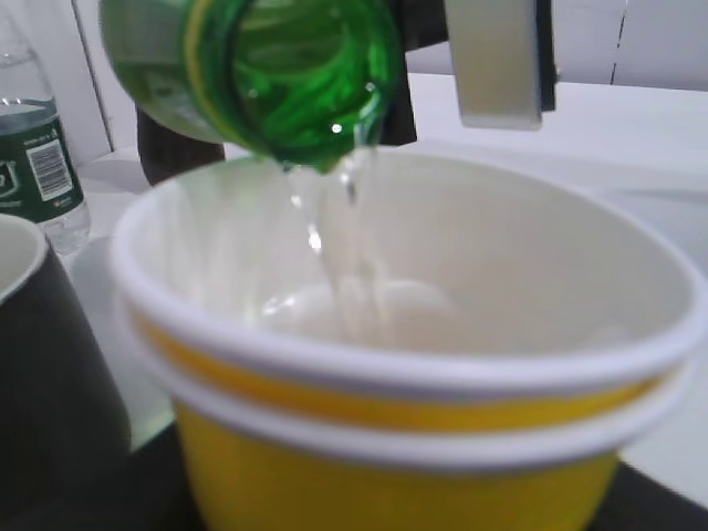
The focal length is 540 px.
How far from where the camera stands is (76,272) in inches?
12.37

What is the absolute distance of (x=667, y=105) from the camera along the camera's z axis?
54.5cm

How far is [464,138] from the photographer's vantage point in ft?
1.600

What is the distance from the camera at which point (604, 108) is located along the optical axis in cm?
54.4

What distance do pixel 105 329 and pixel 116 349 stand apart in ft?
0.064

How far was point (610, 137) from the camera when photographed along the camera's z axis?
47.4 cm

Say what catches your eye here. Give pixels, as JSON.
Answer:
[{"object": "cup", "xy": [420, 365]}]

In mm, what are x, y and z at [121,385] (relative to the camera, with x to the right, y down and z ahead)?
(-96, 57, 227)

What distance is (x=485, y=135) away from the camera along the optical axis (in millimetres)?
495

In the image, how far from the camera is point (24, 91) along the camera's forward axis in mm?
298

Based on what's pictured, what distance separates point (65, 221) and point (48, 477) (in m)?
0.213

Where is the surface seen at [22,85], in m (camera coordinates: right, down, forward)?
(-0.179, -0.087, 0.297)

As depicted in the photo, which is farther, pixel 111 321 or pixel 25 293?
pixel 111 321

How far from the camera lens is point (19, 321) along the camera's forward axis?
14.2cm

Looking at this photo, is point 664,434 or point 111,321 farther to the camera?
point 111,321

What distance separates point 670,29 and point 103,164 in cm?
59.7

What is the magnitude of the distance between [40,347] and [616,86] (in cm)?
63.4

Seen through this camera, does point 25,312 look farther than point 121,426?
No
